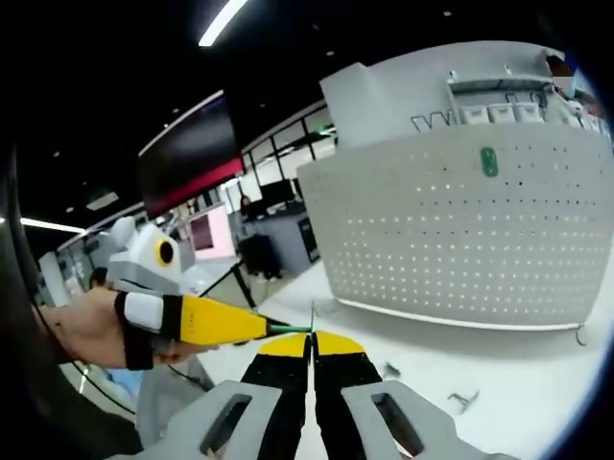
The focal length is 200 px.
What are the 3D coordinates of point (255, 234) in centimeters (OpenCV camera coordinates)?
(-79.1, -4.8, 285.4)

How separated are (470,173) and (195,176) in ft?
2.659

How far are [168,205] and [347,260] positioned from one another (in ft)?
2.532

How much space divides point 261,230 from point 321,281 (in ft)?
7.598

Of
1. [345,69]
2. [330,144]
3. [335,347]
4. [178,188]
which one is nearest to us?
[335,347]

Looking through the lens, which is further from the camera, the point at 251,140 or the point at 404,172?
the point at 251,140

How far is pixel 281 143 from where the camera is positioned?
13.995 feet

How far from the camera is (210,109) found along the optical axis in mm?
560

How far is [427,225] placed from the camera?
1.003ft

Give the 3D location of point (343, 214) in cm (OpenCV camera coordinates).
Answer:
(6.9, -4.9, 42.1)

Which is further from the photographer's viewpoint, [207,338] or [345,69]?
[345,69]

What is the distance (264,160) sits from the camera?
15.535 ft

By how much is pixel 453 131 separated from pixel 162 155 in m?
0.955

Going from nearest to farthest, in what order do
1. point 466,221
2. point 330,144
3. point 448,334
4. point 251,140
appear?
point 466,221, point 448,334, point 330,144, point 251,140

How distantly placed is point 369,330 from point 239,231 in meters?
3.168

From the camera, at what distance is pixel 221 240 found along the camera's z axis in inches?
31.58

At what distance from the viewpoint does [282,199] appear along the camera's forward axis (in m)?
3.104

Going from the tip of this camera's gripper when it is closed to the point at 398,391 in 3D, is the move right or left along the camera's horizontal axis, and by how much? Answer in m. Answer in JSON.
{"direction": "right", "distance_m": 0.018}

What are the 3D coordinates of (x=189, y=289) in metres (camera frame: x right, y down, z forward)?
(-0.453, 0.196, 0.647)

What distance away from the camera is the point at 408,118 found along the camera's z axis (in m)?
2.087

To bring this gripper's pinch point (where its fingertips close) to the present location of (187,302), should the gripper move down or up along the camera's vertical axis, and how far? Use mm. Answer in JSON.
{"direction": "up", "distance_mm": 18}

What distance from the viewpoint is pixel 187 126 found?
589 millimetres

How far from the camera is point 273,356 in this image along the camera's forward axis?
77mm

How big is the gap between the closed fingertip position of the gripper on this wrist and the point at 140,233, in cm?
17.9

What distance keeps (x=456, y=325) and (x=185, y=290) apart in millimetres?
845

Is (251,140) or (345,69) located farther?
(251,140)

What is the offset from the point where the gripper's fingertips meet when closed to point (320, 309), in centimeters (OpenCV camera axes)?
(1.7, 14.2, 41.0)
